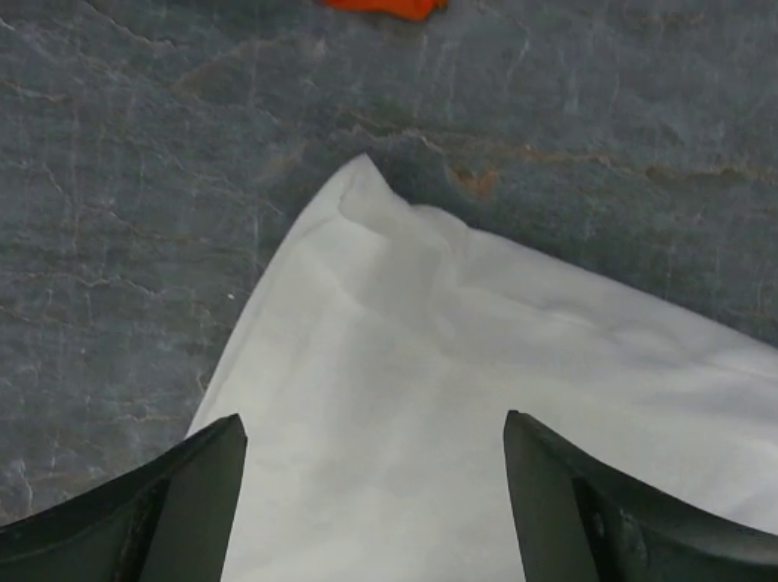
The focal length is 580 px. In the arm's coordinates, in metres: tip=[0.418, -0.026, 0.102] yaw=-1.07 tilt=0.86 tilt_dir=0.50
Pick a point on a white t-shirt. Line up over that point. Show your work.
White t-shirt: pixel (414, 387)
Spot straight below the gripper: (376, 399)
Offset right in the image ≈ 0.015 m
Offset up in the image ≈ 0.005 m
Image right, in the arm's axes = (cos(yaw), sin(yaw)) = (cos(-1.07), sin(-1.07)) = (0.480, -0.877)
Image up, in the arm's axes = (-sin(yaw), cos(yaw)) = (0.877, 0.480)
Move = offset right × image right + offset up × image up = 0.015 × (0.480, -0.877) + 0.005 × (0.877, 0.480) = (0.012, -0.011) m
New position = tip + move = (0.418, -0.026) + (0.012, -0.011) = (0.430, -0.037) m
Distance to move = √(0.012² + (-0.011)²) = 0.016 m
Lined up to begin with (within 0.02 m)? 0.016 < 0.02, so yes
